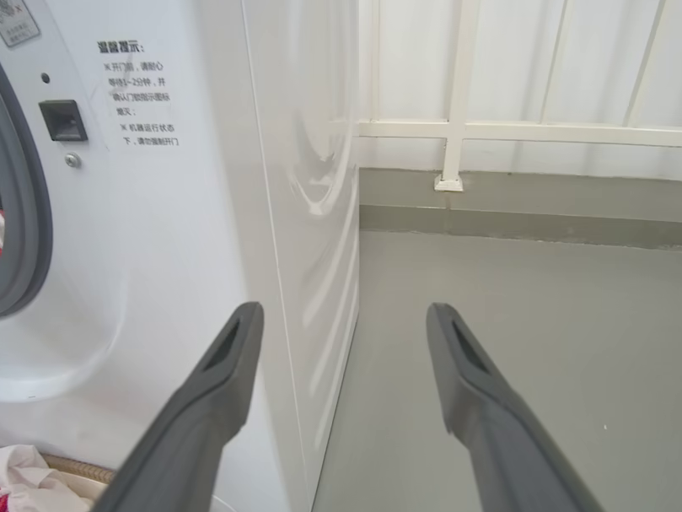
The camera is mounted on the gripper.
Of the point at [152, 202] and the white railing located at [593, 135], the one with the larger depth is the white railing located at [593, 135].
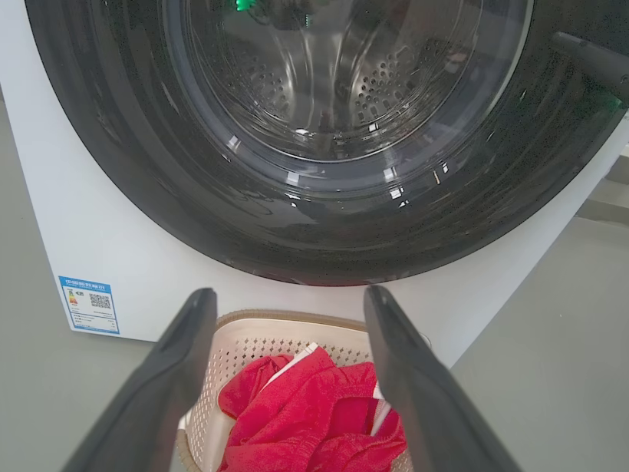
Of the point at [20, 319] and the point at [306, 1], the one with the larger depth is the point at [20, 319].
